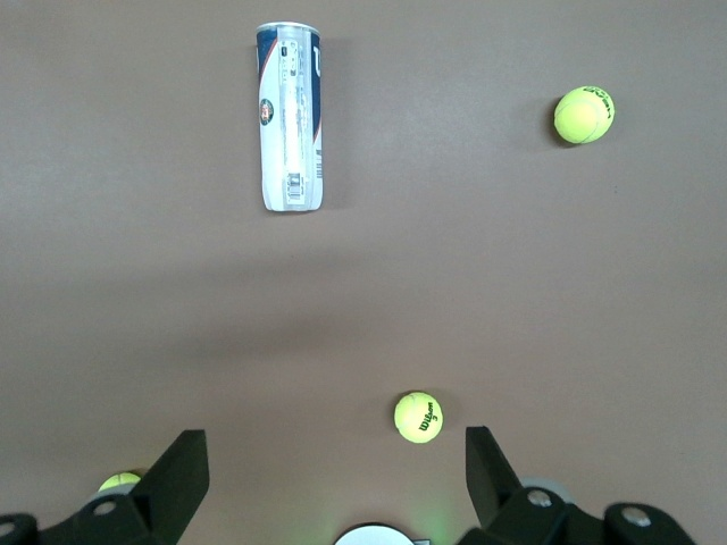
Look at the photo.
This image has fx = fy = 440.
<question>Where is the can relative to my fingertips, in my own frame? Tell me briefly.</question>
<answer>You'd move 2.9 inches left, 7.9 inches up and 14.5 inches forward.</answer>
